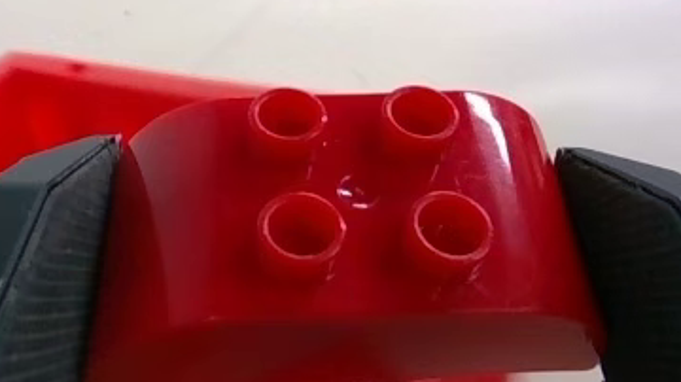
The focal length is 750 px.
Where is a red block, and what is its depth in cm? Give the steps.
Pixel: (367, 237)
Edges: (108, 251), (567, 219)
Span in the image = √((567 - 108)² + (251 - 219)²) = 460 px
Actual span ≈ 5.5 cm
Depth = focal length · actual span / span in the image = 750 · 5.5 / 460 = 9.0 cm
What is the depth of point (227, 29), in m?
0.48
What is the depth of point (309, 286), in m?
0.08
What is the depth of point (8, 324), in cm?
6.1
